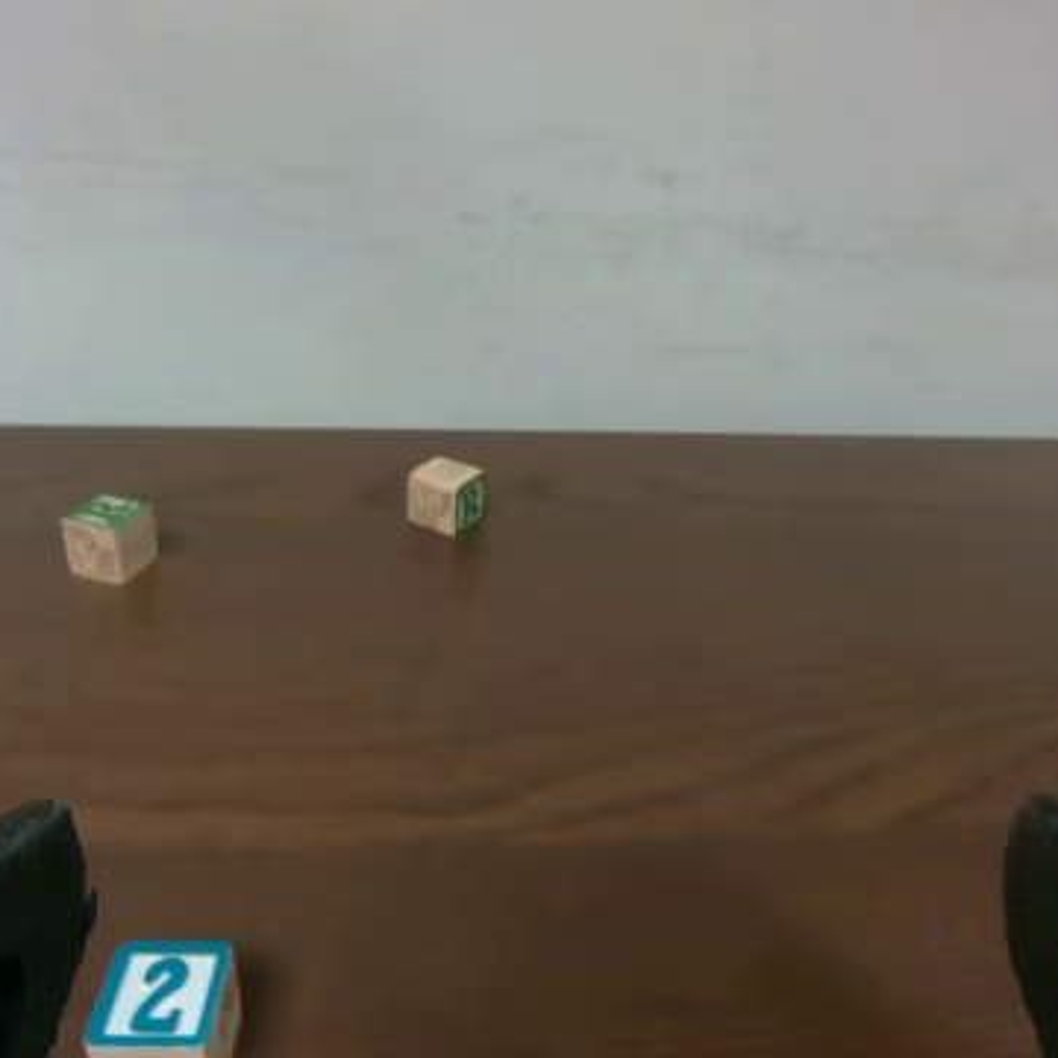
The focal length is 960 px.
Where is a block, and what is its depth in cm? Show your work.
Location: (110, 530)
Opposite edges: (110, 495), (110, 583)
Apparent size = 583 − 495 = 88 px
Physical size ≈ 4.1 cm
Depth = focal length × physical size / apparent size = 960 × 4.1 / 88 = 44.7 cm
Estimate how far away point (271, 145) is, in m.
0.57
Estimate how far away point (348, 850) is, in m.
0.32
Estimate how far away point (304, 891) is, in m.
0.30
